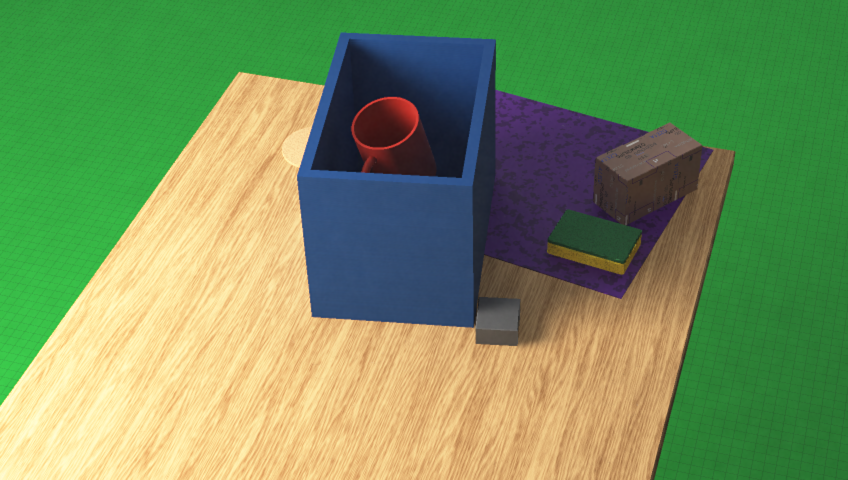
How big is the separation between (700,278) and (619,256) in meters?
0.106

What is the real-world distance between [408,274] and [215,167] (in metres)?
0.431

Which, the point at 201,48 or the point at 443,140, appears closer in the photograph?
the point at 443,140

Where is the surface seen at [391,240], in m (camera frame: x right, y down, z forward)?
(-0.038, 0.001, 1.723)

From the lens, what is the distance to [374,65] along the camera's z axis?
191.3cm

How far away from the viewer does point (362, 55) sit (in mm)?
1905

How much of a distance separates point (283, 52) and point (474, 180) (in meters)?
2.249

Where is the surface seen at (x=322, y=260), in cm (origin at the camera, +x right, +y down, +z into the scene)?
(-12.0, 2.4, 175.7)

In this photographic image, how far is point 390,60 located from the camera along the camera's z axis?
1.905m

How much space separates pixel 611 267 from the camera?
1.860 metres

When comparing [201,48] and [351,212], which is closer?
[351,212]

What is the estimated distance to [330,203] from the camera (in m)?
1.697

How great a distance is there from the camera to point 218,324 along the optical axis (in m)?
1.818

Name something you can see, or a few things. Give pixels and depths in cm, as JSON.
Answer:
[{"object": "block", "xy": [497, 321], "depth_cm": 176.9}, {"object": "box", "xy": [646, 173], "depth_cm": 190.0}]

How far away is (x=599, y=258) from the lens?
186.1 centimetres

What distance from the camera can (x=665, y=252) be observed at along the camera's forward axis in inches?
74.63

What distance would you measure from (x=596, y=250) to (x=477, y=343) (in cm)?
20.7

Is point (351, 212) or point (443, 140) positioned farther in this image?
point (443, 140)
